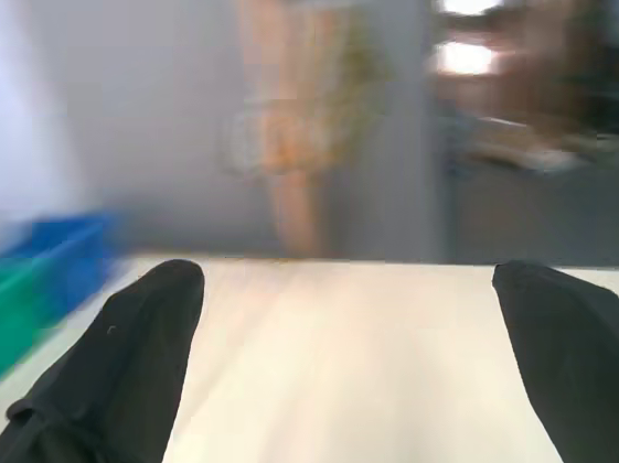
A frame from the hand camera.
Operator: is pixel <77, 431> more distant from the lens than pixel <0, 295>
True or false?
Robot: false
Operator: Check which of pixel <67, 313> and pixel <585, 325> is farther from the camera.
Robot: pixel <67, 313>
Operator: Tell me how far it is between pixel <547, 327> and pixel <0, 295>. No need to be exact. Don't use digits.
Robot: forty-four centimetres
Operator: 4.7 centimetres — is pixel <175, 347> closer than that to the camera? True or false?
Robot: false
